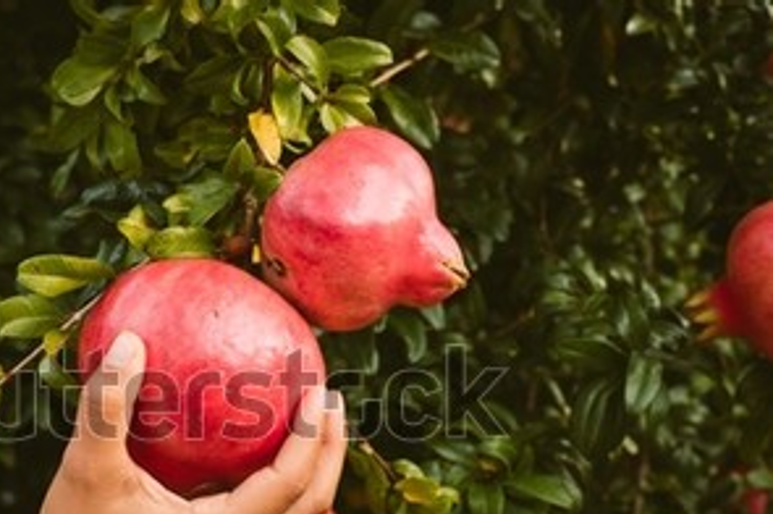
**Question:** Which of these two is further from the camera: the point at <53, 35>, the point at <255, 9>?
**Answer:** point at <53, 35>

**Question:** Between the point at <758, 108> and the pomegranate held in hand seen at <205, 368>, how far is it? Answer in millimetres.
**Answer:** 454

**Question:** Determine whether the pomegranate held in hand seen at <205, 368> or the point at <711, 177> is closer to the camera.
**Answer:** pomegranate held in hand seen at <205, 368>

